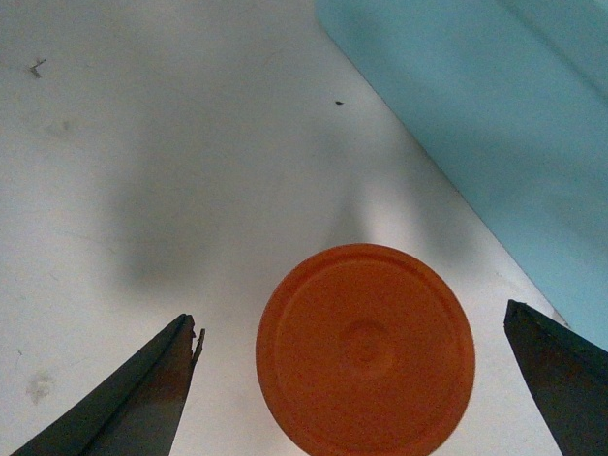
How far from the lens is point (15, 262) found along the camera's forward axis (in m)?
0.162

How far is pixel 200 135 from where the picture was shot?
183mm

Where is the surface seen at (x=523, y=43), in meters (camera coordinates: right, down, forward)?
(0.054, -0.045, 0.094)

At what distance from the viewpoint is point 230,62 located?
0.643 feet

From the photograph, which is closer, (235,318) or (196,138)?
(235,318)

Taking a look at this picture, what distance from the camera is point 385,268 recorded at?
0.277 ft

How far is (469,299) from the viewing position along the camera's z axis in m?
0.162

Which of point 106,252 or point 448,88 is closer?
point 448,88

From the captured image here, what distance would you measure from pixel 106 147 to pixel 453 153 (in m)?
0.154

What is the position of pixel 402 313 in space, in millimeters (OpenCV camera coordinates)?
(21, 18, 81)

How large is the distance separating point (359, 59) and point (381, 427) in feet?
0.522

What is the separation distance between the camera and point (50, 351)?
15.2 cm

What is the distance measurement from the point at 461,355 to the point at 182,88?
17.3cm

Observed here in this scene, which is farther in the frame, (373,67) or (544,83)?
(373,67)

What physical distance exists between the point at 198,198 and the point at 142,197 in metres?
0.025

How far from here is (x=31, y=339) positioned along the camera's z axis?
0.504ft

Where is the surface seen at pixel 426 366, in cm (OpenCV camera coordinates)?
(2.5, 2.8, 7.8)

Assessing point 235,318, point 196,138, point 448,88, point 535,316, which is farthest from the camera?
point 196,138

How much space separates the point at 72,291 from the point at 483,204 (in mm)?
174

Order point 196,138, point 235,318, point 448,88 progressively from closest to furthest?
point 448,88 < point 235,318 < point 196,138

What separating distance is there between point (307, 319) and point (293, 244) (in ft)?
0.287

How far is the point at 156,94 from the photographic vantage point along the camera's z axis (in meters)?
0.189

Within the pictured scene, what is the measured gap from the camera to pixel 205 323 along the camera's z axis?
15.7cm
